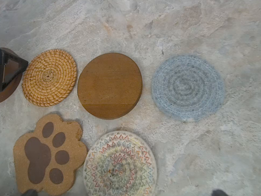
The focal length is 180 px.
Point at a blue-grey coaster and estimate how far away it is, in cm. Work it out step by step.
Position in the image: (187, 87)
Edges: (151, 88), (224, 88)
Apparent size = 224 - 151 = 73 px
Actual size ~ 10.8 cm
Depth = focal length * actual size / apparent size = 180 * 10.8 / 73 = 26.6 cm
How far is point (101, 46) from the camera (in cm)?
33.6
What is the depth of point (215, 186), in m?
0.236
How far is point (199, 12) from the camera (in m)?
0.321
